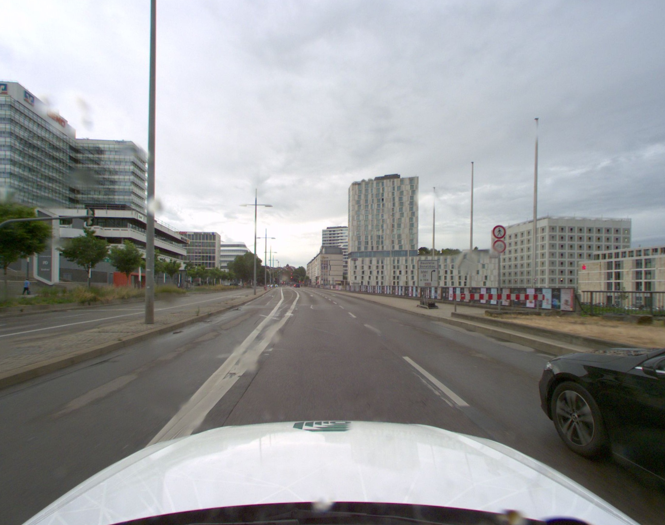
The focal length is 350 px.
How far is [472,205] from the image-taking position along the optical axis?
22932mm

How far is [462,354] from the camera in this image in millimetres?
7502

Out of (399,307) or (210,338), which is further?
(399,307)

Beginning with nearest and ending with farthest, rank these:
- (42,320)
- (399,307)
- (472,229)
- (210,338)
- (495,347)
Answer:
1. (495,347)
2. (210,338)
3. (42,320)
4. (399,307)
5. (472,229)

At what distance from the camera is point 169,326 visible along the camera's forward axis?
11744 mm

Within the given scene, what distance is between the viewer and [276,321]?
1411cm

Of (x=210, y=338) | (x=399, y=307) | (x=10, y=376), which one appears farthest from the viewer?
(x=399, y=307)

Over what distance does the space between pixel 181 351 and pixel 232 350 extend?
117cm

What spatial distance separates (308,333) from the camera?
1076cm

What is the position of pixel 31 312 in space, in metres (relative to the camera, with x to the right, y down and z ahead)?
(-17.84, 2.97, 20.14)

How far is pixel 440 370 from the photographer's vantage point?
6065 millimetres

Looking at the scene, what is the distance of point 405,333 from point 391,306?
12767 mm

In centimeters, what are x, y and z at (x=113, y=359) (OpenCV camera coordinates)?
(-452, 199, 704)

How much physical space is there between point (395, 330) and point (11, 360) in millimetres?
9455

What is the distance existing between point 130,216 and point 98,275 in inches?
613

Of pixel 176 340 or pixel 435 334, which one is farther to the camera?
pixel 435 334

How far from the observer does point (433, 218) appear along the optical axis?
28.5 m

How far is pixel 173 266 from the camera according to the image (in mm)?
53689

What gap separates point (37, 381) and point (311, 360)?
15.3 feet

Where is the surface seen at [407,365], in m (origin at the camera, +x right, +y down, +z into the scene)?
(1.40, 1.90, 6.51)

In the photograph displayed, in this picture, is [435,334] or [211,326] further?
[211,326]

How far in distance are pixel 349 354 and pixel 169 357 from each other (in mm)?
3849

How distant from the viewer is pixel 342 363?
658 centimetres
